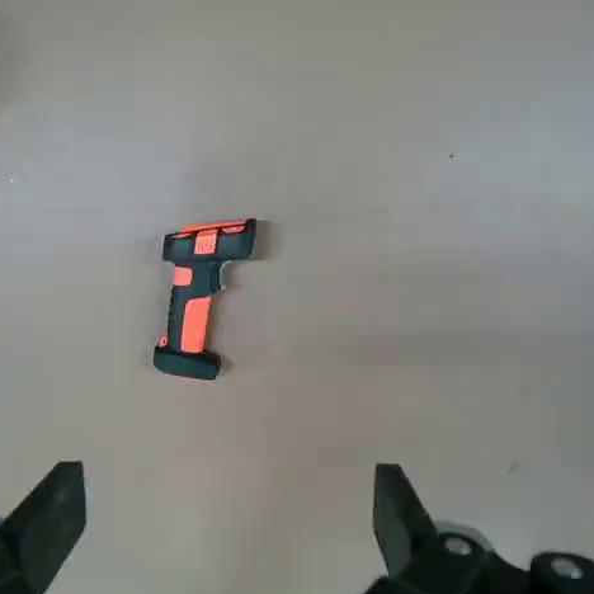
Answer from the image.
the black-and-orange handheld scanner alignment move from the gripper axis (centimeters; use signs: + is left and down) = (+6.6, -1.7)
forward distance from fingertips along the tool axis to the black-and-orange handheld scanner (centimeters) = 40.5
